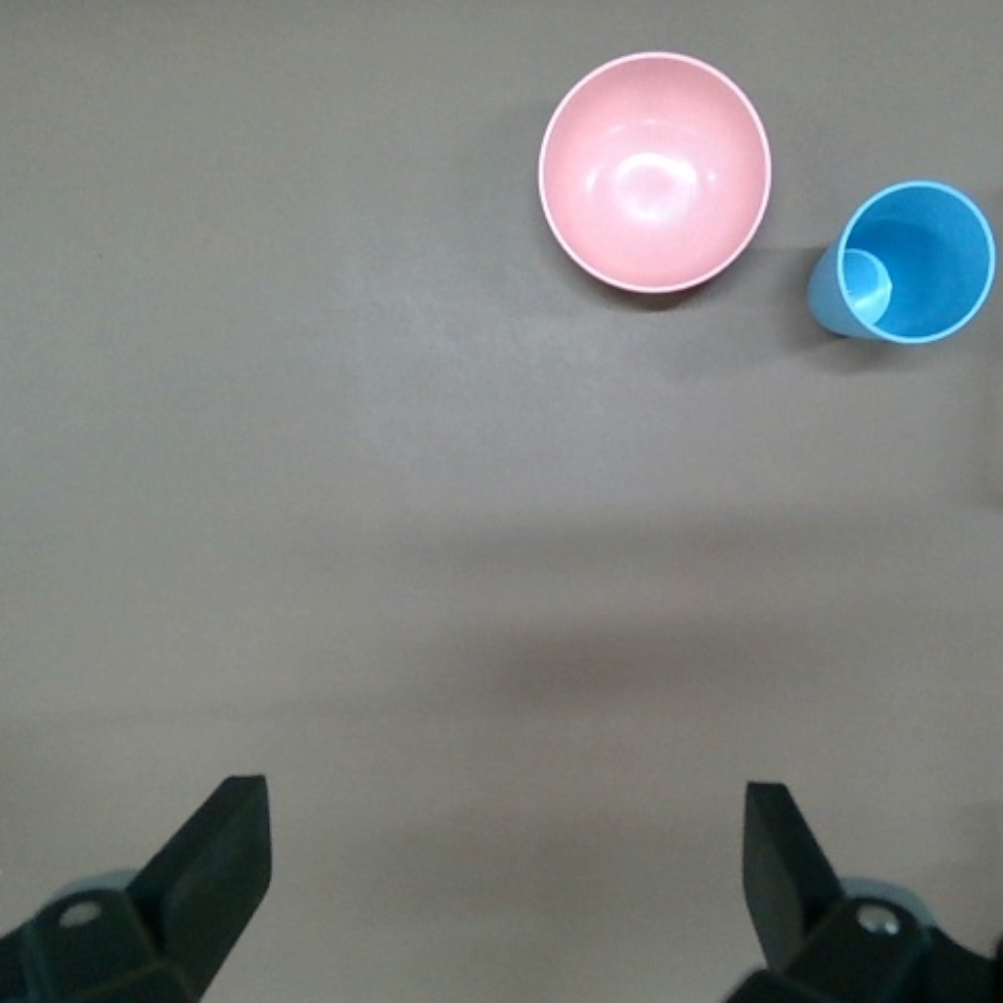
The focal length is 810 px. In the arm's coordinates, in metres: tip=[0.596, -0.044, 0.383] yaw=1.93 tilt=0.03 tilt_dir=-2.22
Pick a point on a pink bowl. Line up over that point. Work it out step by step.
Pink bowl: at (655, 168)
Going straight down, the gripper lands at: (556, 543)
Offset right in the picture ≈ 0.066 m
Offset up in the picture ≈ 0.238 m
Picture right, in the arm's axes = (cos(yaw), sin(yaw)) = (cos(1.93), sin(1.93)) = (-0.352, 0.936)
Picture up, in the arm's axes = (-sin(yaw), cos(yaw)) = (-0.936, -0.352)
Move = offset right * picture right + offset up * picture up = 0.066 * (-0.352, 0.936) + 0.238 * (-0.936, -0.352) = (-0.246, -0.022) m
Target = tip + move = (0.596, -0.044) + (-0.246, -0.022) = (0.350, -0.066) m
Distance to move = sqrt((-0.246)^2 + (-0.022)^2) = 0.247 m
Lined up to begin with (within 0.02 m)? 0.247 >= 0.02, so no
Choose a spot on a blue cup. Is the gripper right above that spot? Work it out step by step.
Blue cup: at (912, 262)
Going straight down, the gripper lands at: (556, 543)
Offset right in the picture ≈ 0.220 m
Offset up in the picture ≈ 0.175 m
Picture right, in the arm's axes = (cos(yaw), sin(yaw)) = (cos(1.93), sin(1.93)) = (-0.352, 0.936)
Picture up, in the arm's axes = (-sin(yaw), cos(yaw)) = (-0.936, -0.352)
Move = offset right * picture right + offset up * picture up = 0.220 * (-0.352, 0.936) + 0.175 * (-0.936, -0.352) = (-0.241, 0.144) m
Target = tip + move = (0.596, -0.044) + (-0.241, 0.144) = (0.355, 0.100) m
Distance to move = sqrt((-0.241)^2 + 0.144^2) = 0.281 m
Lined up (within 0.02 m)? 0.281 >= 0.02, so no
